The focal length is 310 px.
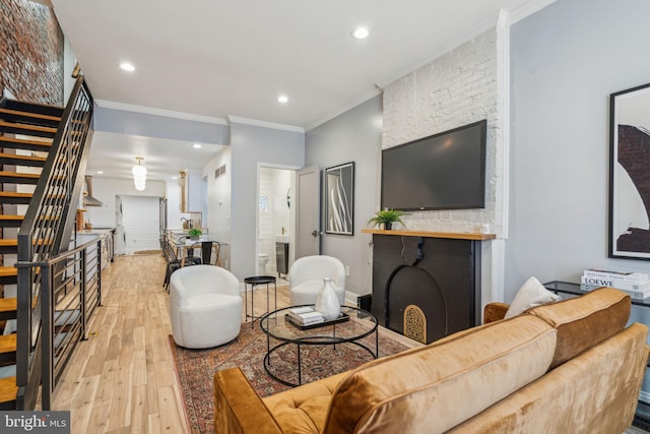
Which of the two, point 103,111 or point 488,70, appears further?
point 103,111

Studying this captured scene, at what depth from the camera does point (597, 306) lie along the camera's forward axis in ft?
4.25

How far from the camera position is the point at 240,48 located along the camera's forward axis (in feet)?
10.3

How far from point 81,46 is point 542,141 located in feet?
14.1

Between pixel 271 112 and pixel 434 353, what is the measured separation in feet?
15.6

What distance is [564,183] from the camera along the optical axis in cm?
230

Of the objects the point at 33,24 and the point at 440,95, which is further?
the point at 33,24

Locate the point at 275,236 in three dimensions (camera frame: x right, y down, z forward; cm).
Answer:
(-110, 43, 703)

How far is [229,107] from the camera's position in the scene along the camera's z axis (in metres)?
4.77

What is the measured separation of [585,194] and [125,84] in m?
4.95

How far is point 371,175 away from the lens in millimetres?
4199

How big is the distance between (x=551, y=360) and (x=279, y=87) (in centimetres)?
395

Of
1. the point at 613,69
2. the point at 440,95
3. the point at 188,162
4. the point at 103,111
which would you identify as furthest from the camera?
the point at 188,162

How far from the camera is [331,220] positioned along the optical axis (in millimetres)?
5000

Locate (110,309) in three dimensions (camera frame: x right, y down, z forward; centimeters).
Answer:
(-279, 120, 408)

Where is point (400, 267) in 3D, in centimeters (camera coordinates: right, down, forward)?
(81, 54, 334)

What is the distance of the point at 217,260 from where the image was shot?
5.77 metres

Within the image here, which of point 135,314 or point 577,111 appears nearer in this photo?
point 577,111

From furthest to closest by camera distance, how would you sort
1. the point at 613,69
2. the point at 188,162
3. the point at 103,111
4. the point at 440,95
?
the point at 188,162 > the point at 103,111 > the point at 440,95 > the point at 613,69

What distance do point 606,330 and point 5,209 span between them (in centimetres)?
499

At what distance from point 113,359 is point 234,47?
3.06 metres

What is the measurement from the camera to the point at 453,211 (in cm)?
298

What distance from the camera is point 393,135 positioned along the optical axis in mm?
3684
